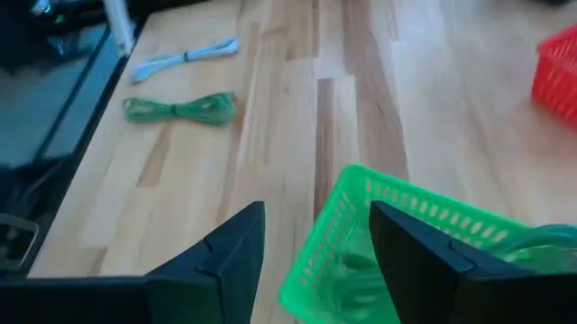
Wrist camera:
**Checking alignment with the red basket seen at x=555, y=75: does the arm go left or right? Tell me briefly.**
I'm going with right.

**Are my fingertips within 10 in of the green basket seen at x=339, y=235? (yes/no)**
yes

**fingertips to the red basket seen at x=555, y=75, forward component along the approach axis only? Measure in inches. Tell me briefly.**
5.9 in forward.

